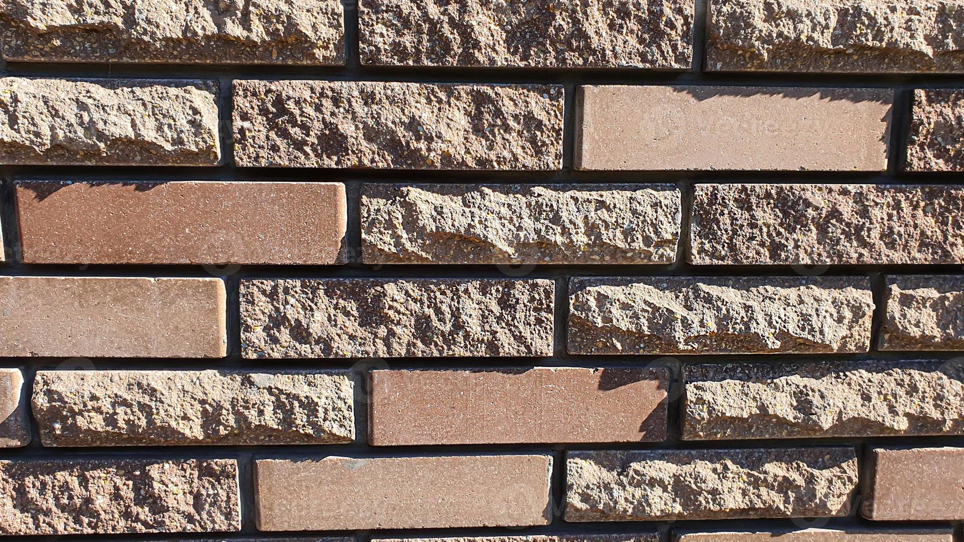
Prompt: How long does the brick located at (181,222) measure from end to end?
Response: Approximately 24.8 centimetres

